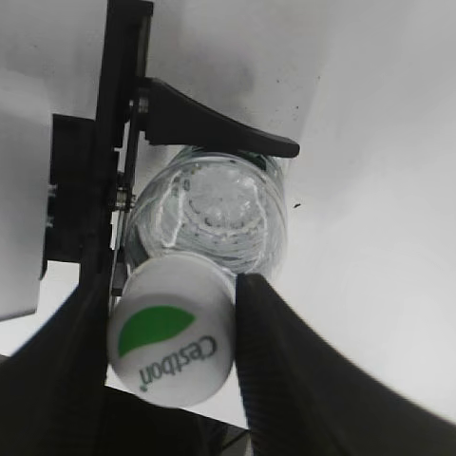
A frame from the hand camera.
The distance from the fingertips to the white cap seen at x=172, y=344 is 1.5 cm.
